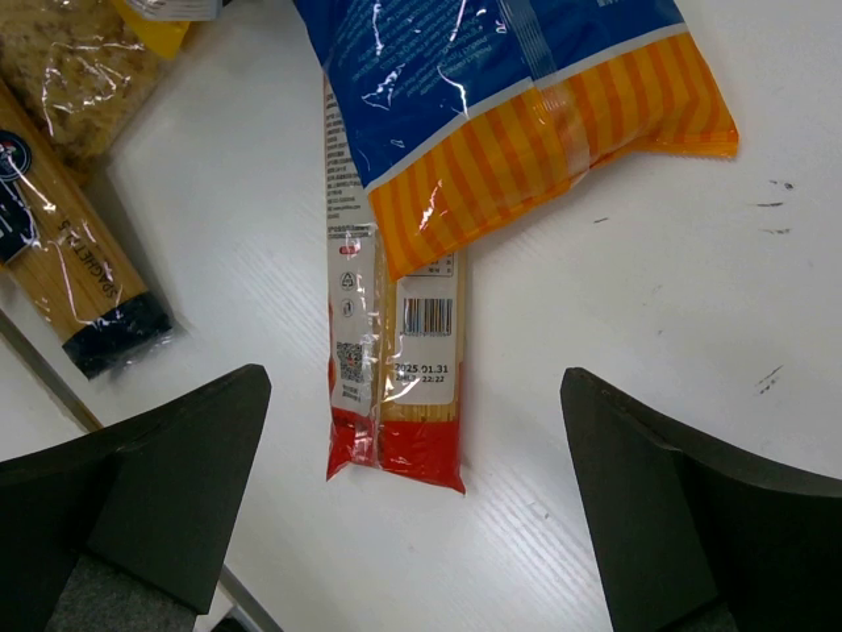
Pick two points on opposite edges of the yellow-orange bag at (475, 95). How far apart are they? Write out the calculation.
Physical span ≈ 16.6 cm
Endpoints: (348, 140), (684, 23)
Apparent span = √((684 − 348)² + (140 − 23)²) = 356 px
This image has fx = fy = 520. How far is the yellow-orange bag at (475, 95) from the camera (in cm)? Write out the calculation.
Depth = focal length × physical span ÷ apparent span = 520 × 16.6 ÷ 356 = 24.2 cm
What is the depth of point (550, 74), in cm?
22.5
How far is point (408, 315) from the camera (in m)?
0.278
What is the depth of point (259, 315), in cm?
34.0
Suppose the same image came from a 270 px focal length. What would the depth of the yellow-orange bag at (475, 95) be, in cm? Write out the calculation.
Depth = focal length × physical span ÷ apparent span = 270 × 16.6 ÷ 356 = 12.6 cm
